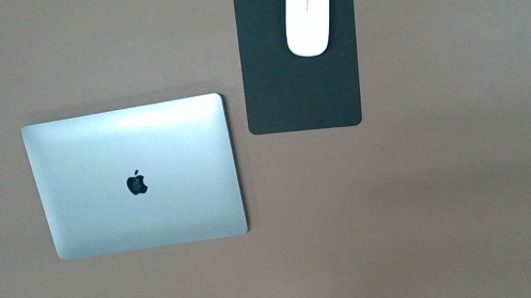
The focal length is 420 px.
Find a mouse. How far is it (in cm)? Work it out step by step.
Location: (307, 15)
Edge pixels: (285, 11), (328, 11)
Size in the image = 328 - 285 = 43 px
Actual size ≈ 5.7 cm
Depth = focal length × actual size / size in the image = 420 × 5.7 / 43 = 55.7 cm
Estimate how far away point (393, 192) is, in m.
0.62
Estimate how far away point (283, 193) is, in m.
0.62
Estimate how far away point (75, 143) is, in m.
0.61
